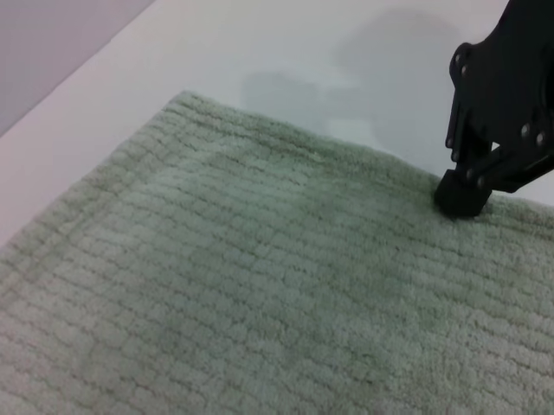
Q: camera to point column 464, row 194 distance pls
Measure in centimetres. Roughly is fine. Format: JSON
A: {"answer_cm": 26}
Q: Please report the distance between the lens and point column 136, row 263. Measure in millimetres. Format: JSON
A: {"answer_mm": 261}
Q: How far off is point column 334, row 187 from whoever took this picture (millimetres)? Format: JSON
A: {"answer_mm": 286}
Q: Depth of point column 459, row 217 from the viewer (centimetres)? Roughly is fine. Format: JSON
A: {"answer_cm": 27}
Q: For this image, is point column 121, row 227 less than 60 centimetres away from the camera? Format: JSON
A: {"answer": true}
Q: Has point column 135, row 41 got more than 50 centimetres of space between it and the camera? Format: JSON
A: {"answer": false}
